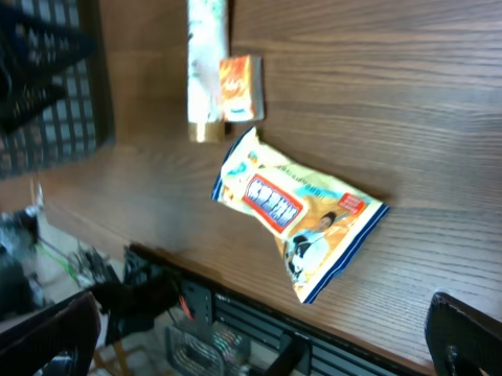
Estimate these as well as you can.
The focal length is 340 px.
In the gripper's frame of reference, is the white Pantene tube up or down from the jaws' axis, and how much in inches?
1.4 up
In the gripper's frame of reference, is the small orange sachet up or down from the jaws' axis, and how much in inches?
0.4 up
How distant is the snack bag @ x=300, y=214 from the gripper fingertips in inches? Leave out the unit.
10.9
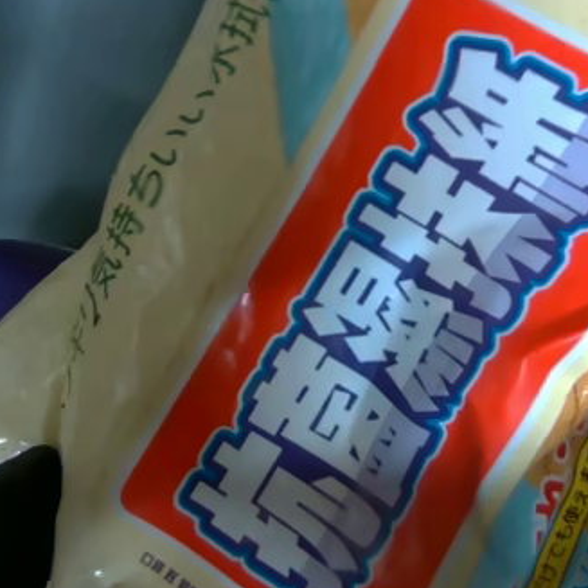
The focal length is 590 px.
In the gripper's frame of reference, is the cream snack packet @ x=507, y=310 up or down from the jaws' axis, and how much in inches?
1.4 up
